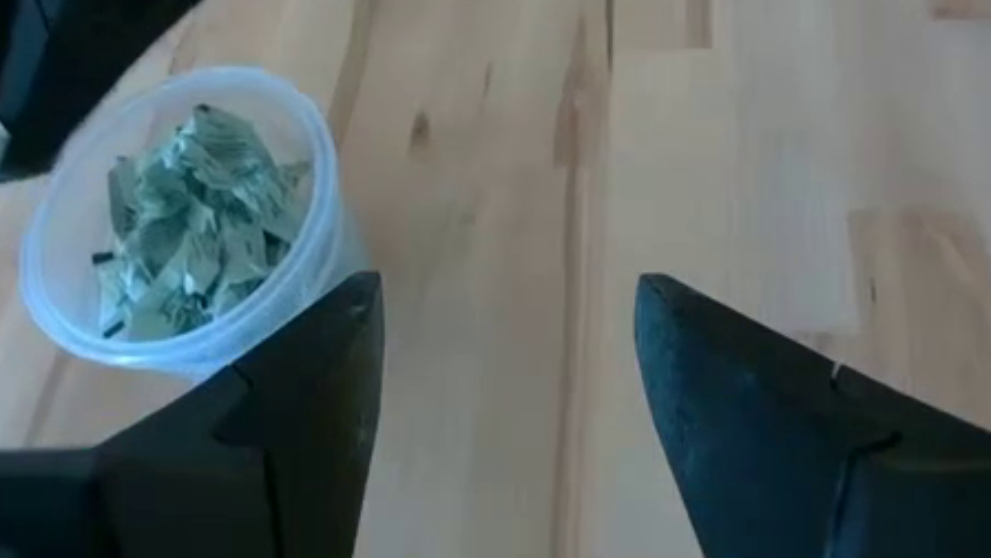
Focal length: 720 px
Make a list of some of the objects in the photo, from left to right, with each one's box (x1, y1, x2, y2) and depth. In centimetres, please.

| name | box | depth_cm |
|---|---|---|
| clear plastic bowl | [20, 66, 367, 381] | 21.8 |
| green tea bag packet | [93, 106, 310, 341] | 23.2 |

